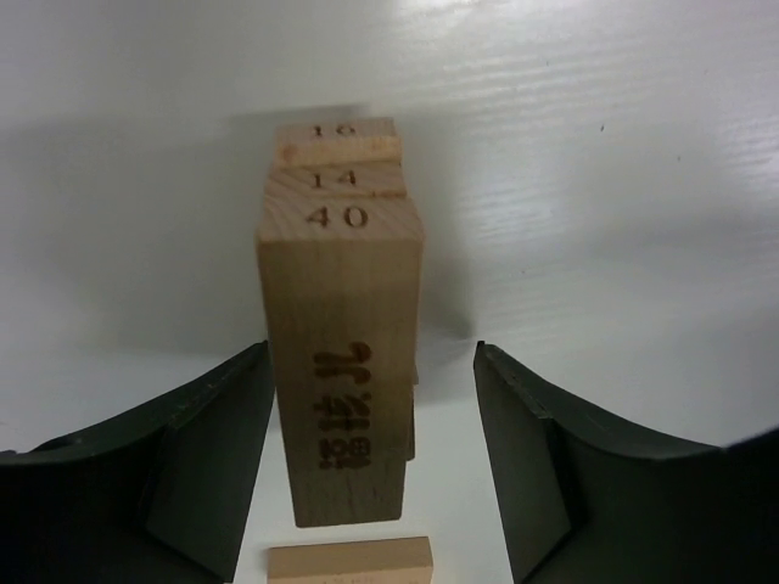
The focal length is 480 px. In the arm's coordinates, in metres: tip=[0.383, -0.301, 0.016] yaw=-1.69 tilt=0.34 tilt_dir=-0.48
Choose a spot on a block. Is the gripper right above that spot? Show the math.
Block: pixel (391, 560)
Going straight down, the gripper lands at: (372, 351)
Error right in the picture: about 0.006 m
Error up in the picture: about -0.124 m
Picture right, in the arm's axes = (cos(yaw), sin(yaw)) = (cos(-1.69), sin(-1.69)) = (-0.119, -0.993)
Picture up, in the arm's axes = (-sin(yaw), cos(yaw)) = (0.993, -0.119)
Move = error right * picture right + error up * picture up = 0.006 * (-0.119, -0.993) + (-0.124) * (0.993, -0.119) = (-0.124, 0.009) m
Target = tip + move = (0.383, -0.301) + (-0.124, 0.009) = (0.259, -0.292) m
Distance to move = sqrt((-0.124)^2 + 0.009^2) = 0.124 m
Lined up (within 0.02 m)? 0.124 >= 0.02, so no
